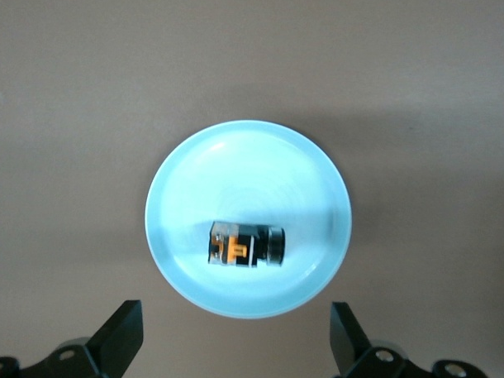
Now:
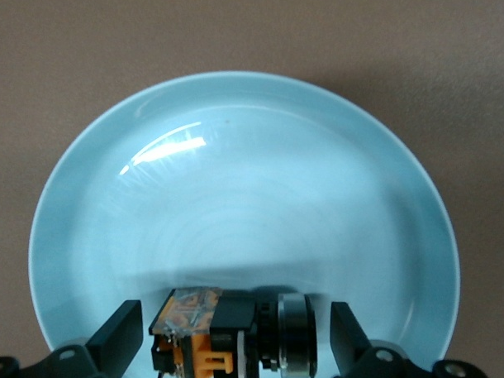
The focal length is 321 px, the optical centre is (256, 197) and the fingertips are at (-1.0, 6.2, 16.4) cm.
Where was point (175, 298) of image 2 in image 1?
[216, 224]
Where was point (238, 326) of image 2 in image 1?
[251, 234]
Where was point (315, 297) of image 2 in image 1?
[285, 232]
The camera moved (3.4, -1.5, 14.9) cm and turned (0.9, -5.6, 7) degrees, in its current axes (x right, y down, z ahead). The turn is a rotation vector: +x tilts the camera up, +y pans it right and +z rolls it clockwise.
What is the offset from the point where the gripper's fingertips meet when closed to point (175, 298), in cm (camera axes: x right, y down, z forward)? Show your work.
Same point in image 1: (216, 224)
Lens distortion: small
With the camera's turn undone = (216, 224) rotated by (-0.9, 5.6, -7) degrees = (251, 232)
Disparity in x = 251 - 175 = 76 px
Pixels from centre = 251 - 256 = -5 px
Depth = (focal length · move right - pixels from centre · move ahead) / disparity = (321 · 3.4 - (-5) · 14.9) / 76 = (1091.4 - (-74.5)) / 76 = 1165.9 / 76 = 15.3 cm
Right of the camera = (x - centre x) · depth / focal length = (175 - 256) · 15.3 / 321 = -3.9 cm
Down from the camera = (y - centre y) · depth / focal length = (298 - 197) · 15.3 / 321 = 4.8 cm
From the fingertips = (right, down, depth) - fingertips = (-3.9, 4.8, 15.3) - (-1.0, 6.2, 16.4) = (-2.9, -1.4, -1.1) cm
If I closed now, would that point be between the fingertips? maybe
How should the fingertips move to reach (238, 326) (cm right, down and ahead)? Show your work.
Same point in image 1: (251, 234)
Lens distortion: small
With the camera's turn undone = (251, 234) rotated by (-0.9, 5.6, -7) degrees = (287, 238)
Disparity in y = 238 - 326 = -88 px
Pixels from centre = 238 - 197 = 41 px
Depth = (focal length · move down - pixels from centre · move ahead) / disparity = (321 · (-1.5) - 41 · 14.9) / (-88) = (-481.5 - 610.9) / (-88) = -1092.4 / (-88) = 12.4 cm
Right of the camera = (x - centre x) · depth / focal length = (238 - 256) · 12.4 / 321 = -0.7 cm
Down from the camera = (y - centre y) · depth / focal length = (326 - 197) · 12.4 / 321 = 5.0 cm
From the fingertips = (right, down, depth) - fingertips = (-0.7, 5.0, 12.4) - (-1.0, 6.2, 16.4) = (0.3, -1.2, -4.0) cm
If I closed now, would that point be between the fingertips? maybe
